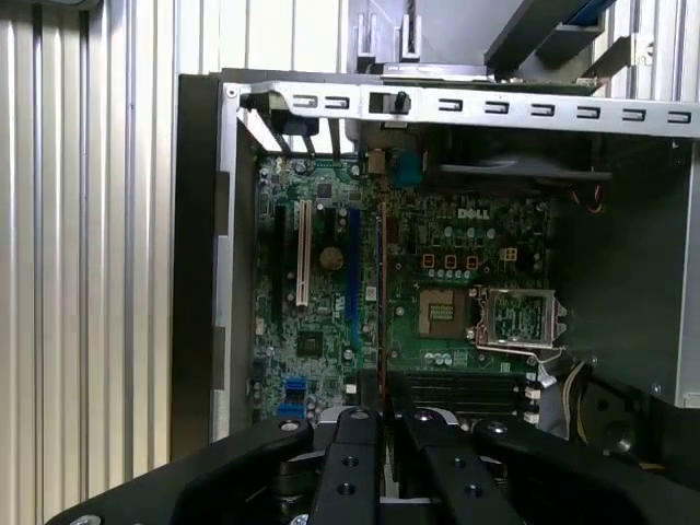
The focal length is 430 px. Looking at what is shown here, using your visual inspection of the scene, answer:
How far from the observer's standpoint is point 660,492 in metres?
0.079

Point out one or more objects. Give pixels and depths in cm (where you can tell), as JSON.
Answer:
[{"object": "ram", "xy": [384, 296]}, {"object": "processor socket", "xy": [515, 317], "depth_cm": 36.5}, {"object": "motherboard", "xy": [328, 317], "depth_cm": 36.6}]

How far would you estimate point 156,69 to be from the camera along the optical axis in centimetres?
36.9

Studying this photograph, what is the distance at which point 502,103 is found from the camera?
20.3cm

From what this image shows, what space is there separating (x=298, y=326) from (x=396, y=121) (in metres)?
0.210

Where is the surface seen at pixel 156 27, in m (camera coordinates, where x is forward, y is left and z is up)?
(0.368, 0.167, 0.206)

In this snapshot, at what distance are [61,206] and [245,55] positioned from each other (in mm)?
207

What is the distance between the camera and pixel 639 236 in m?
0.258

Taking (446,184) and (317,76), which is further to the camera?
(446,184)

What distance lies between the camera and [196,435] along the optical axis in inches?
8.35

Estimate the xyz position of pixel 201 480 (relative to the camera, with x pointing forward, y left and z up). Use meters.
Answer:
(0.086, 0.030, -0.043)

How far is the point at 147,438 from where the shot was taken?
0.382 metres

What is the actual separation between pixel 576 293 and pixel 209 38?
1.205 feet

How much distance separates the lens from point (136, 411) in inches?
15.00

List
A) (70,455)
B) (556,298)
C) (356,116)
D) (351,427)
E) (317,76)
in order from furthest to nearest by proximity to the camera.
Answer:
(70,455) → (556,298) → (317,76) → (356,116) → (351,427)

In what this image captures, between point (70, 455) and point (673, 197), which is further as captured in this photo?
point (70, 455)

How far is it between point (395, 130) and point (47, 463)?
1.361 ft

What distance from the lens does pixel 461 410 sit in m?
0.363
